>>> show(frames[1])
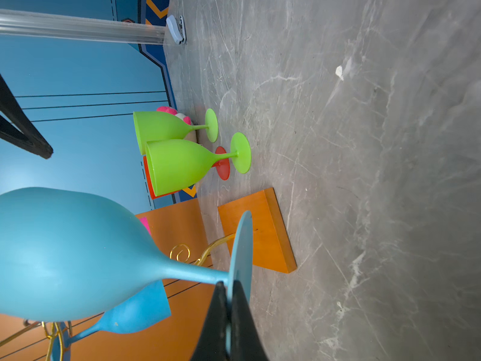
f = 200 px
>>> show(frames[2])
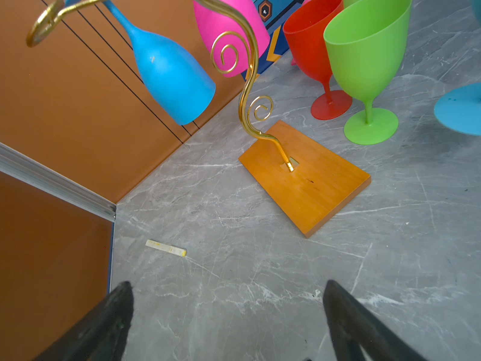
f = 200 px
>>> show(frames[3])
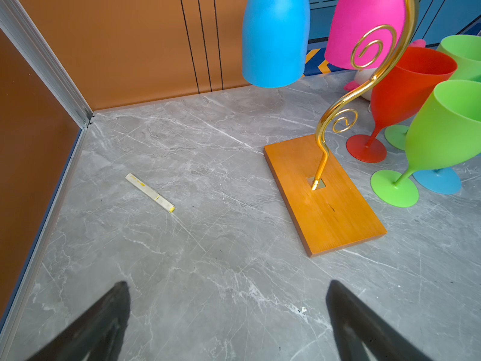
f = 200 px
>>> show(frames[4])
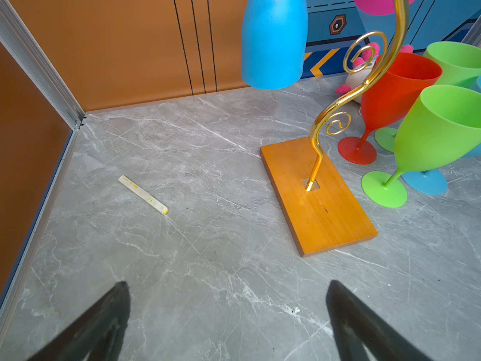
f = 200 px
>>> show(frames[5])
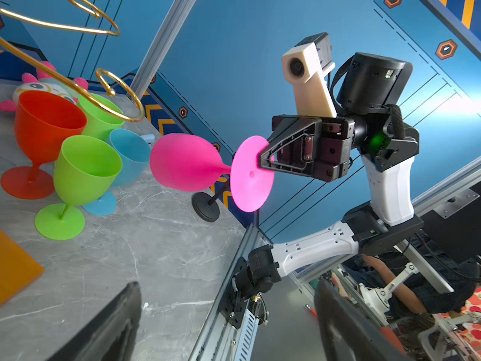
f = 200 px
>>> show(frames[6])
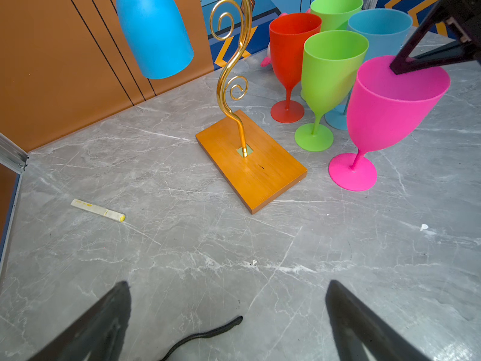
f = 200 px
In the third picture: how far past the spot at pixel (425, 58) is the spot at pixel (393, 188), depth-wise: 5.4 centimetres
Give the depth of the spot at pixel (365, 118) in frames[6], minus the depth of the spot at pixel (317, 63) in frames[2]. -7.8 centimetres
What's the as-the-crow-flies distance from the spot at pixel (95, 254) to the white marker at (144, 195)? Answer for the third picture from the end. 11.6 centimetres
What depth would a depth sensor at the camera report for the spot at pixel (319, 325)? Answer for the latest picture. 26.0 centimetres
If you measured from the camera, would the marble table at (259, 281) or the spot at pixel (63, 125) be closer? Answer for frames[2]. the marble table at (259, 281)
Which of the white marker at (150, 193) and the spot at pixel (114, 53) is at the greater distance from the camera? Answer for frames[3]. the spot at pixel (114, 53)
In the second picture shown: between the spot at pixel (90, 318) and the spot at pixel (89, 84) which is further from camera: the spot at pixel (89, 84)
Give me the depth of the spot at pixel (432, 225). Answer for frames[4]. 35.1 centimetres
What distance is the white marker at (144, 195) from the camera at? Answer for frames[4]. 37.5 centimetres
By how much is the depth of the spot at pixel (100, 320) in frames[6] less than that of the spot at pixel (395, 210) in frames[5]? 33.5 centimetres
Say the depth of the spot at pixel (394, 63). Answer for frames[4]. 34.4 centimetres
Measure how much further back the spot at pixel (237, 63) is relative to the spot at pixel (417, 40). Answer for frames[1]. 19.2 centimetres
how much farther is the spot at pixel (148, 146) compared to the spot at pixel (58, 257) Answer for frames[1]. 19.6 centimetres
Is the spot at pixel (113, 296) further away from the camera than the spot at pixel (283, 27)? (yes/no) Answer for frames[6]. no
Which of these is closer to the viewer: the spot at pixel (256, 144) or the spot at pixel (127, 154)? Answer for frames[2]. the spot at pixel (256, 144)
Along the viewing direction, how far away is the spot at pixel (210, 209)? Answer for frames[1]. 60.8 centimetres
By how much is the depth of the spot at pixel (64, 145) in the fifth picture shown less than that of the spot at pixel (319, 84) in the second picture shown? 18.1 centimetres
